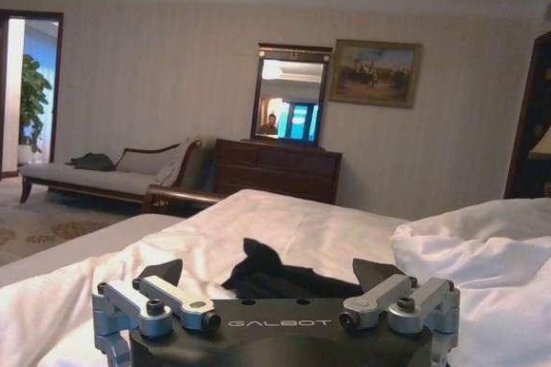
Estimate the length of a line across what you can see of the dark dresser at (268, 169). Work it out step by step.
True size ~ 112.1 cm
Edge pixels: (215, 165), (338, 176)
Size in pixels = sqrt((338 - 215)**2 + (176 - 165)**2) = 123 px
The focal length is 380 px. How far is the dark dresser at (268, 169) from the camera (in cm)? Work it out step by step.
Depth = focal length * true size / size in pixels = 380 * 112.1 / 123 = 346.3 cm
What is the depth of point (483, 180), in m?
3.506
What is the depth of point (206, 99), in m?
3.976
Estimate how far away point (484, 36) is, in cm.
341.7
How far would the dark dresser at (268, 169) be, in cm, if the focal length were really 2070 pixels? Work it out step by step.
Depth = focal length * true size / size in pixels = 2070 * 112.1 / 123 = 1886.6 cm
